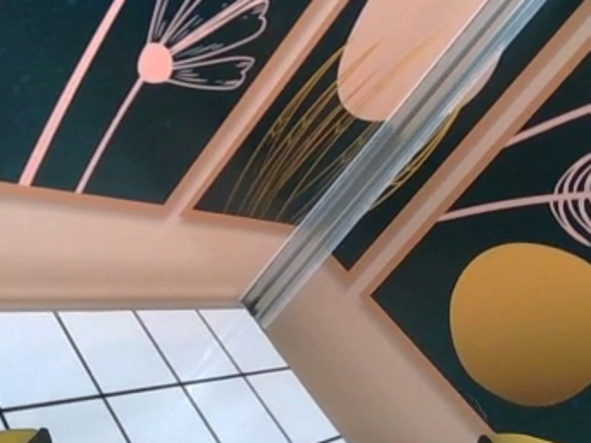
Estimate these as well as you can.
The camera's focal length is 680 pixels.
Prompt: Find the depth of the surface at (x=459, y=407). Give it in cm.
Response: Its depth is about 79.5 cm.

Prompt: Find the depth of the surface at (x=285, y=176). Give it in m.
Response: Maybe 0.775 m.

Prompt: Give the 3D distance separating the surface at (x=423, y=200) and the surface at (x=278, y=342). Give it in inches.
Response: Roughly 10.8 in in a straight line.

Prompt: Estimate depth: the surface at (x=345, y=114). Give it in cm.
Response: Depth: 76.3 cm.

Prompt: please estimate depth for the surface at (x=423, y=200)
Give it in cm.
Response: Maybe 84.0 cm.

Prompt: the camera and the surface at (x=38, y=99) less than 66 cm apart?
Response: yes

